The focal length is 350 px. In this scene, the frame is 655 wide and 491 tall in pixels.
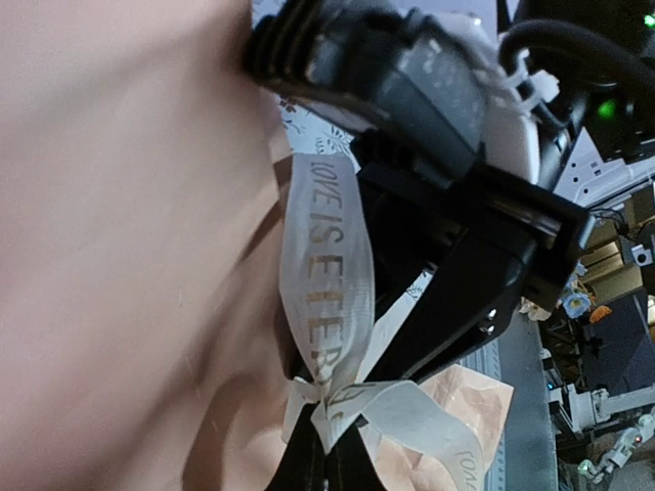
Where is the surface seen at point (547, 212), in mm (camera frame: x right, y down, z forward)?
(71, -9, 95)

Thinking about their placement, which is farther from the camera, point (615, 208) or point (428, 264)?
point (615, 208)

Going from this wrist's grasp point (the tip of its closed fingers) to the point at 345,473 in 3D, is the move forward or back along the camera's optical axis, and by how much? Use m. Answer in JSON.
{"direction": "back", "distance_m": 0.034}

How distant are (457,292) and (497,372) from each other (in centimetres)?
37.4

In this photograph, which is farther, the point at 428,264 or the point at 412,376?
the point at 428,264

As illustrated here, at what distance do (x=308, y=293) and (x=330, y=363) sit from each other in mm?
19

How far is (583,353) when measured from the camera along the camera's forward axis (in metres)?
2.635

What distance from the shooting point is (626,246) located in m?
0.621

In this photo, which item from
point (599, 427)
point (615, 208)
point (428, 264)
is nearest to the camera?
point (428, 264)

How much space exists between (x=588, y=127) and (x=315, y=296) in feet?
0.602

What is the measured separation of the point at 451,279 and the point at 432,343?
2.0cm

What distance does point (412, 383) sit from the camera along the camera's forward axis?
0.106 meters

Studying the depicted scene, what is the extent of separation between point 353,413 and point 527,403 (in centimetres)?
54.5

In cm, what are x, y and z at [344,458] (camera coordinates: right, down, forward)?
(0.4, 4.6, 6.4)

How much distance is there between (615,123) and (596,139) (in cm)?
2.1

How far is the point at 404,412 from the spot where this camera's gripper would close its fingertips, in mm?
30

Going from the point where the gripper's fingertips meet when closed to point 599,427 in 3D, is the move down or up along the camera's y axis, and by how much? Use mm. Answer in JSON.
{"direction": "down", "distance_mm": 460}

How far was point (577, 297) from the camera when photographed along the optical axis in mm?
532

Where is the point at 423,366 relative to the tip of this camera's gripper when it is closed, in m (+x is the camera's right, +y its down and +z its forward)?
(0.033, -0.009, 0.017)

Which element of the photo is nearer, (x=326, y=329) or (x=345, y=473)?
(x=345, y=473)

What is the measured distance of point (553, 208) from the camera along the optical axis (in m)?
0.093

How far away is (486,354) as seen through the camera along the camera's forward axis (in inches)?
14.79

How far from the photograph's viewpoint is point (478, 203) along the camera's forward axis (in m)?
0.105

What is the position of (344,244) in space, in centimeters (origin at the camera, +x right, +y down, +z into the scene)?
(0.5, 0.1, 9.2)

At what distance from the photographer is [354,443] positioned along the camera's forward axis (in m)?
0.070

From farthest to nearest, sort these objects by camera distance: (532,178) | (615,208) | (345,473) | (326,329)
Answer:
1. (615,208)
2. (532,178)
3. (326,329)
4. (345,473)

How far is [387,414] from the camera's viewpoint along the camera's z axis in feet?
0.339
